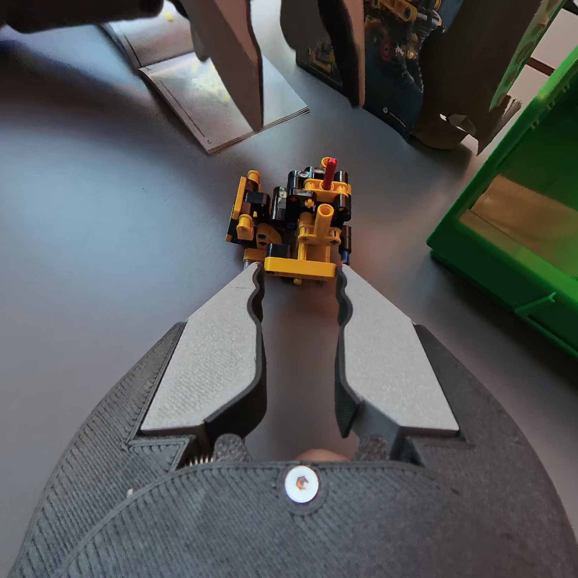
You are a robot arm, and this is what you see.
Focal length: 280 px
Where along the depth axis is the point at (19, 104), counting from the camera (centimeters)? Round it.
I'd say 23 centimeters.

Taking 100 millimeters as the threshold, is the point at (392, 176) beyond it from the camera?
Yes

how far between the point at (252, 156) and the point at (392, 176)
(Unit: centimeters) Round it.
Estimated: 11 centimeters.

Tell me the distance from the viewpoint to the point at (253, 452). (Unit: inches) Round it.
Roughly 6 inches.

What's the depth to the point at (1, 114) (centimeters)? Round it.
Roughly 22 centimeters from the viewpoint.

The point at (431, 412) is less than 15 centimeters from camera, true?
Yes

